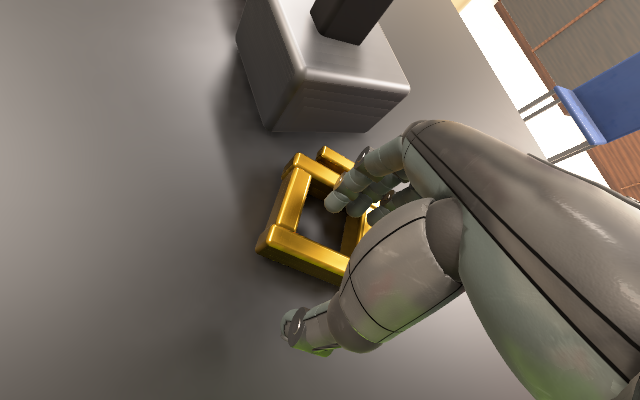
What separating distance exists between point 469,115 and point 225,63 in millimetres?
465

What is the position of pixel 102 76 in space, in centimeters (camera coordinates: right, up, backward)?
(-16.3, 9.3, -20.9)

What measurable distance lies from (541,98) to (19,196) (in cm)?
308.1

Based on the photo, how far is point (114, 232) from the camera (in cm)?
17.5

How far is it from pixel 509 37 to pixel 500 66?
1584 mm

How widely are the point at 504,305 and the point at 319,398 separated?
18.5cm

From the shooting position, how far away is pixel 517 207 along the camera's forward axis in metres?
0.066

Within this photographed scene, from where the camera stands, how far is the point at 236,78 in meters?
0.275

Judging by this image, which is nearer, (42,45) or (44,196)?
(44,196)

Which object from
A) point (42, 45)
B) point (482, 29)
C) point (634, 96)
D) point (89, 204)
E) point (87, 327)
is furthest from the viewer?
point (482, 29)

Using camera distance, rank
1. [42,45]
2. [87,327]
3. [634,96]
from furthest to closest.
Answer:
[634,96], [42,45], [87,327]

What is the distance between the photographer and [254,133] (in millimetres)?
260

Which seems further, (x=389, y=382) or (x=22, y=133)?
(x=389, y=382)

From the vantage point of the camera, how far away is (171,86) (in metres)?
0.235

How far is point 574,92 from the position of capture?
8.096 ft

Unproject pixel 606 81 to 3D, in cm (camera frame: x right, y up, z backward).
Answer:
(236.6, 97.9, -230.4)

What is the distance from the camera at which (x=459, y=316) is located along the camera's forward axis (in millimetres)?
303

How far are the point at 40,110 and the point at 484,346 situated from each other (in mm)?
439

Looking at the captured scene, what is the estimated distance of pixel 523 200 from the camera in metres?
0.067

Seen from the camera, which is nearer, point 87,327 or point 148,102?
point 87,327

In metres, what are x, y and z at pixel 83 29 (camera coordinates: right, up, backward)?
(-0.183, 0.132, -0.216)

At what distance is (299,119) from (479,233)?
0.708ft

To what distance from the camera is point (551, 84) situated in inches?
173.98
